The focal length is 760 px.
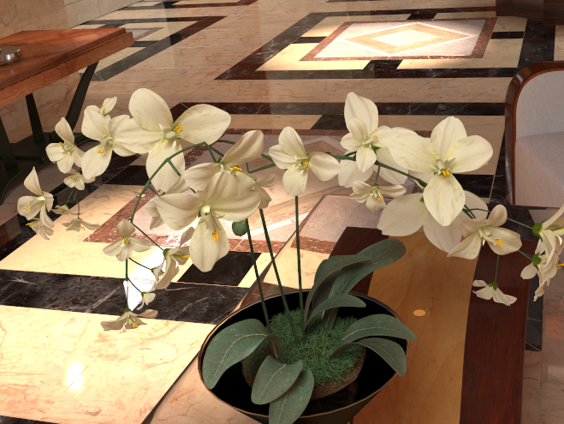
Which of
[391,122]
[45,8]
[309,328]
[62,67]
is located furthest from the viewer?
[45,8]

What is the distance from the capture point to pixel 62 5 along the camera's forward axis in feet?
16.7

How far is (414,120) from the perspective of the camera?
407 cm

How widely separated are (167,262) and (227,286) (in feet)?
5.86

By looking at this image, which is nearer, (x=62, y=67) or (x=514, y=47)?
(x=62, y=67)

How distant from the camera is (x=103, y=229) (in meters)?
3.27

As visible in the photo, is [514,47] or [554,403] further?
[514,47]

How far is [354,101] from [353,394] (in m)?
0.49

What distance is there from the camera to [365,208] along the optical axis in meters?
2.02

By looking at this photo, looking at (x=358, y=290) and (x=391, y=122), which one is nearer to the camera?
(x=358, y=290)

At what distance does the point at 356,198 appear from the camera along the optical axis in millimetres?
994

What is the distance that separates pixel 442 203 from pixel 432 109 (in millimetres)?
3408

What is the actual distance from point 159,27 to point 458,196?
6.77 metres

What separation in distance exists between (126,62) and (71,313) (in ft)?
12.3

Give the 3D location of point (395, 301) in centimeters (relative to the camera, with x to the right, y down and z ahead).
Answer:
(24, 19, 160)

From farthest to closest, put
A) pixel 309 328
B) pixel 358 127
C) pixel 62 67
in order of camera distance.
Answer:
pixel 62 67
pixel 309 328
pixel 358 127

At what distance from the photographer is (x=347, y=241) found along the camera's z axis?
1866 mm

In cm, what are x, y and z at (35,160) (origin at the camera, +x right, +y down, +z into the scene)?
(-122, -26, 387)

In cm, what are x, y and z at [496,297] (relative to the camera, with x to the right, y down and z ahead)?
(33, 13, 117)

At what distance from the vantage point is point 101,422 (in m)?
2.15

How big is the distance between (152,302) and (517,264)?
4.63ft

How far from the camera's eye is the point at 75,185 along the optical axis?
3.69ft

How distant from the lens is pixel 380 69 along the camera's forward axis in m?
5.07
